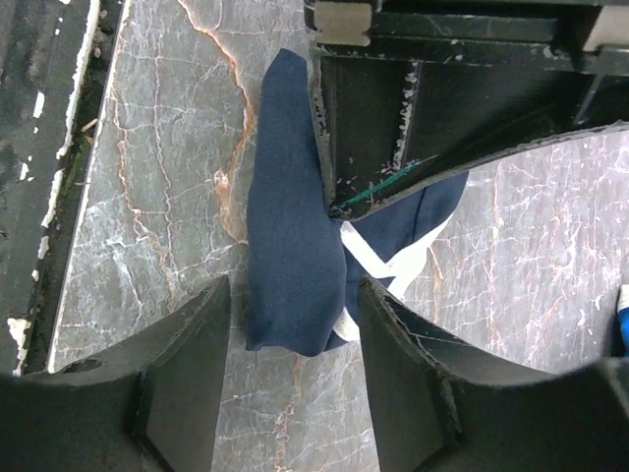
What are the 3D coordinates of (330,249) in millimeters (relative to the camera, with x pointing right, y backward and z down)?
(6, -158, 5)

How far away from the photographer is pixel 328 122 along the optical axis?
116 millimetres

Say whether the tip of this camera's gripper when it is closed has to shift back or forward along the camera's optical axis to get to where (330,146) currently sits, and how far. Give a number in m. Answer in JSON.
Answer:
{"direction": "back", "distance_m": 0.023}

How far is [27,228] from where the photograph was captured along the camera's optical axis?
0.397ft

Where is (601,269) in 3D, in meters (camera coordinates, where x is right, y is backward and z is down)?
(0.214, -0.322, 0.025)

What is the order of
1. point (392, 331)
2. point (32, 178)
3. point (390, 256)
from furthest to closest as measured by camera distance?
point (390, 256) > point (32, 178) > point (392, 331)

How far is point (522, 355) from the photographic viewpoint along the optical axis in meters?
0.27

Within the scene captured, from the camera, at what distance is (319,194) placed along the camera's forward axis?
0.15m

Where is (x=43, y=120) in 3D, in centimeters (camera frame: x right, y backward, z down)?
(-8.0, -12.1, -3.4)

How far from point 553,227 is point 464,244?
0.09 metres

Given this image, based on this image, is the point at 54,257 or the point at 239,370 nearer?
the point at 54,257

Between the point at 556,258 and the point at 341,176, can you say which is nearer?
the point at 341,176

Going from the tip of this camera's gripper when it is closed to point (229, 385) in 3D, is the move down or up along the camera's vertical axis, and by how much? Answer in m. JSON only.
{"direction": "down", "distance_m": 0.040}

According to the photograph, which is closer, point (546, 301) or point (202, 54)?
point (202, 54)

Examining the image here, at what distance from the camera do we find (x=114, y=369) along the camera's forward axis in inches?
2.77

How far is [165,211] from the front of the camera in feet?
0.47

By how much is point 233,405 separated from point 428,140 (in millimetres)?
120

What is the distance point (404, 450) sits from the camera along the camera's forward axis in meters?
0.08

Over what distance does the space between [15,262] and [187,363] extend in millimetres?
73

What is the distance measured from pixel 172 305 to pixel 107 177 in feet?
0.16

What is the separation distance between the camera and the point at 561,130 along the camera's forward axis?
0.10m

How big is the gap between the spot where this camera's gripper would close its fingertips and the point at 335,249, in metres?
0.02

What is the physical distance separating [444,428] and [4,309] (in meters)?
0.12

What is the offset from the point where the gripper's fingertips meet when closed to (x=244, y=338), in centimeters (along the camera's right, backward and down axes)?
(-2.0, -1.4, 2.2)

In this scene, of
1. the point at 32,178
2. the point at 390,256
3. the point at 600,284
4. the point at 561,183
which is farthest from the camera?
the point at 600,284

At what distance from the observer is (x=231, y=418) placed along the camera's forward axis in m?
0.16

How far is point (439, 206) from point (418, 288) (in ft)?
0.15
